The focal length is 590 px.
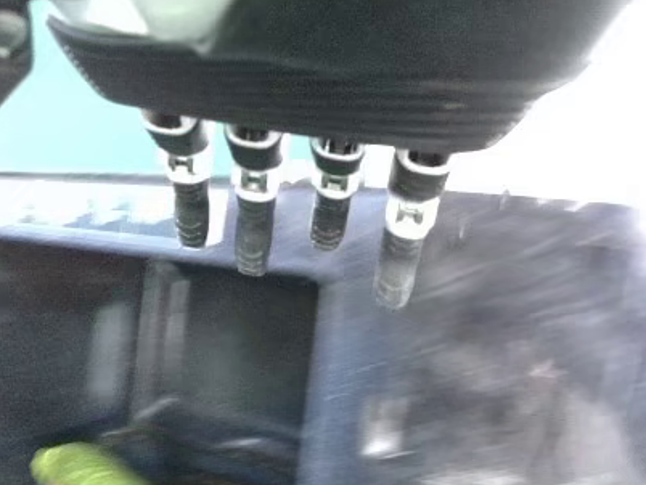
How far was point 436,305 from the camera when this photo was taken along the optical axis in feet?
0.545

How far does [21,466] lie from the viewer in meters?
0.411

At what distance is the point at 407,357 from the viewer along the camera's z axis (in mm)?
169

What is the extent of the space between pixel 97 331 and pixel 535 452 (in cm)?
44.7

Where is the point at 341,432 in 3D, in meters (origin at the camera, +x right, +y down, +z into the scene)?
(0.006, 0.060, 0.179)

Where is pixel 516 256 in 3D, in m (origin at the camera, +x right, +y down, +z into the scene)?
(0.053, 0.004, 0.157)

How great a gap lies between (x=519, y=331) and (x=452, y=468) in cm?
4.4

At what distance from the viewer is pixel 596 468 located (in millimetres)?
143

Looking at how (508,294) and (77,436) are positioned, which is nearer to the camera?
(508,294)

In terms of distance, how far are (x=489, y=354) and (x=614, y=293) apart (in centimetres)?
3.8

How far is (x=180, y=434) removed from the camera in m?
0.562

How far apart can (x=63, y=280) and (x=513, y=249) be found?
16.31 inches

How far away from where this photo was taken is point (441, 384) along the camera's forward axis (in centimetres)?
16.4

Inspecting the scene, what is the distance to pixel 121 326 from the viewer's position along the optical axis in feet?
1.755

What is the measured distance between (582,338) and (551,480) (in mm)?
41

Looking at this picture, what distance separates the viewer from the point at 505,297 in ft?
0.518

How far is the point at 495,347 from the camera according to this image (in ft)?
0.518

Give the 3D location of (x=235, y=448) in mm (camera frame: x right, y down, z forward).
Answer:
(-83, 198, 539)

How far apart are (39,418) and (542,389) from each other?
0.436 metres

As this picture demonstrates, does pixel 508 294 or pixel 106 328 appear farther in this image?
pixel 106 328
